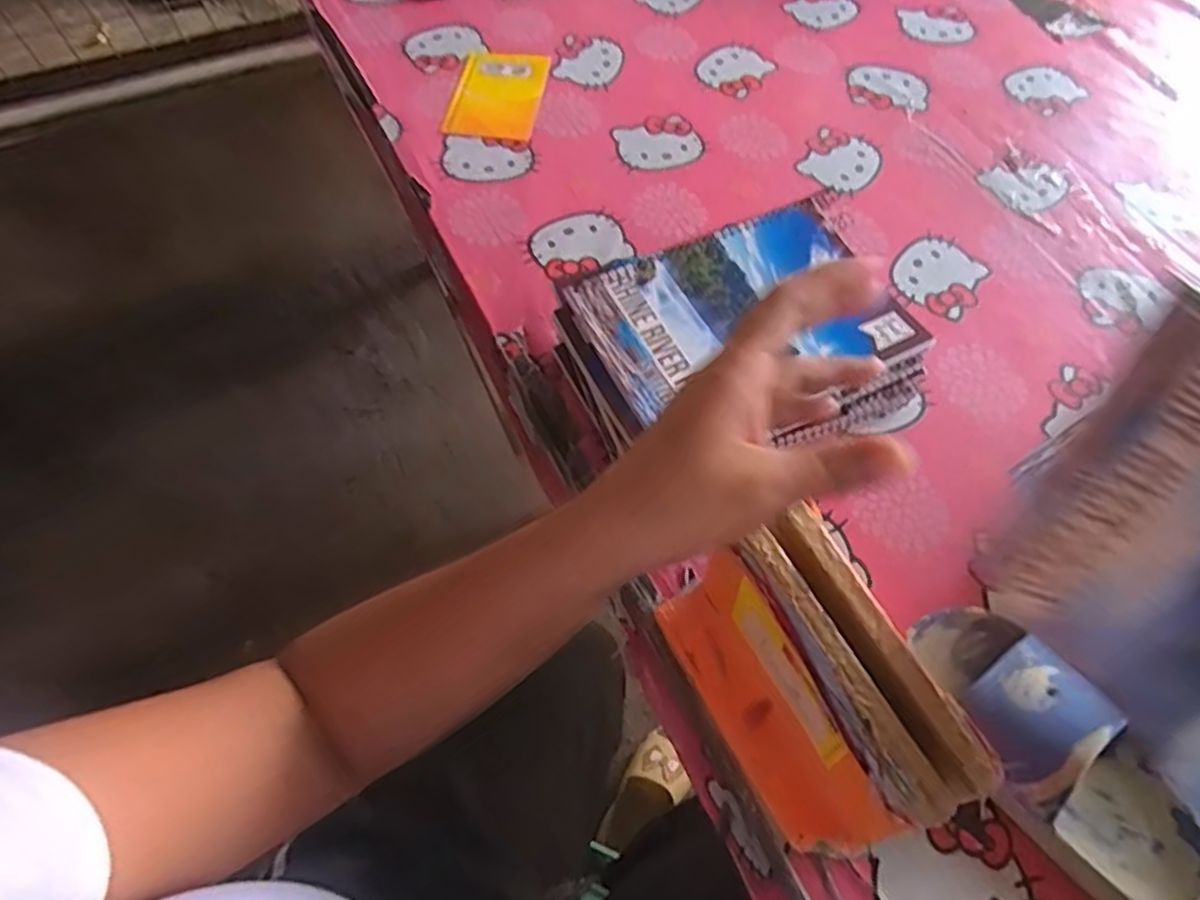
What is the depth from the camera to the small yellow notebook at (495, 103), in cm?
67.8
